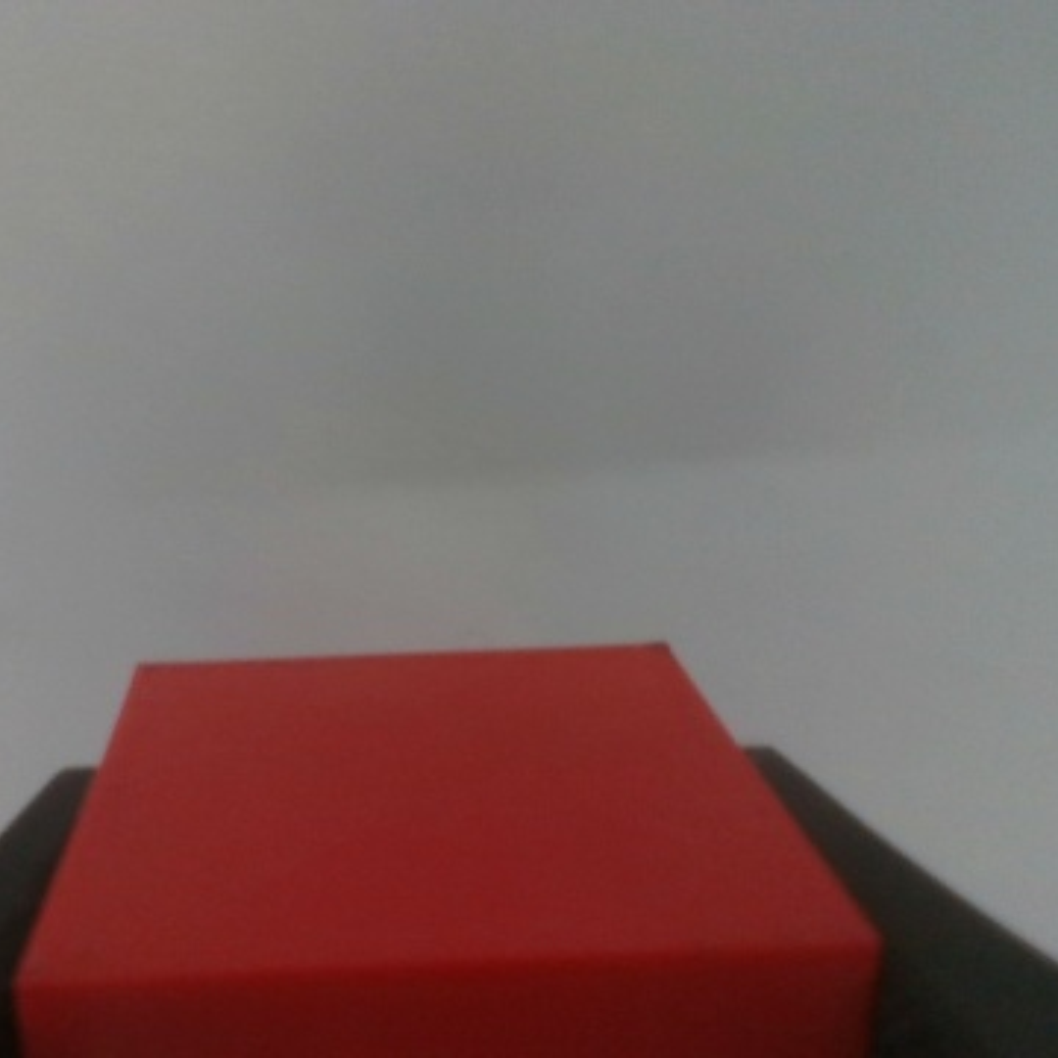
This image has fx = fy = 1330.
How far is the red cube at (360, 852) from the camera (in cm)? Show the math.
Actual size ≈ 5.4 cm
Endpoints: (66, 852), (815, 852)
Size in pixels = 815 − 66 = 749 px
Distance = focal length × actual size / size in pixels = 1330 × 5.4 / 749 = 9.6 cm
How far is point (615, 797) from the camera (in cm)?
10.5
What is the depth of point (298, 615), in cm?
18.1
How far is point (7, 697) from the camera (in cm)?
17.9
